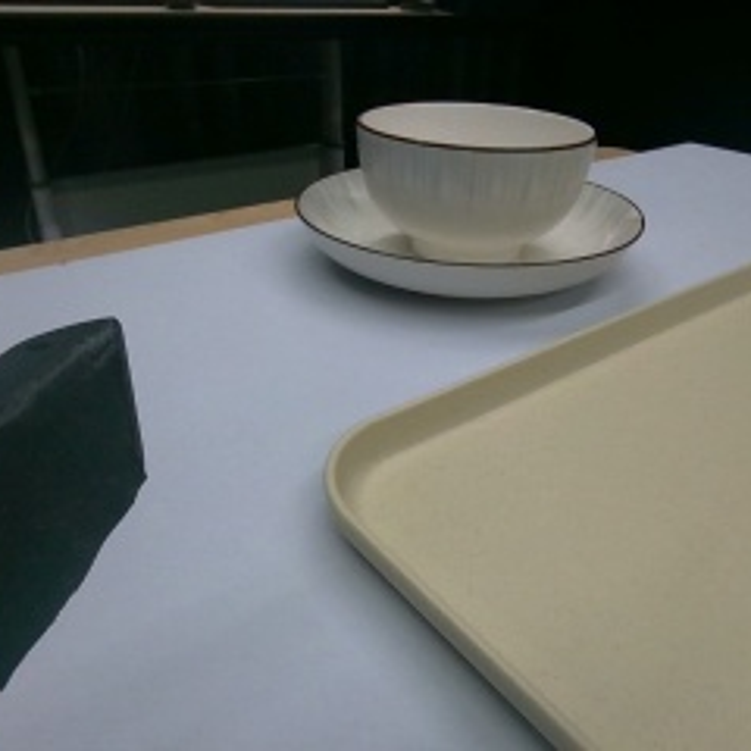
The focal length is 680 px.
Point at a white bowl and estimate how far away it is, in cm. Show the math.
Pixel: (474, 164)
Opposite edges: (367, 179), (583, 179)
Size in the image = 583 - 367 = 216 px
Real size ≈ 9.9 cm
Depth = focal length × real size / size in the image = 680 × 9.9 / 216 = 31.2 cm
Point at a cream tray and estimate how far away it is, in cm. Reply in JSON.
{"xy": [564, 505], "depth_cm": 19.5}
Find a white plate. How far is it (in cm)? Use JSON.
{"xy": [408, 270], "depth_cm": 29.0}
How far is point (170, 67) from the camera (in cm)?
170.5
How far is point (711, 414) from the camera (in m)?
0.240
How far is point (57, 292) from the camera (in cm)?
31.4
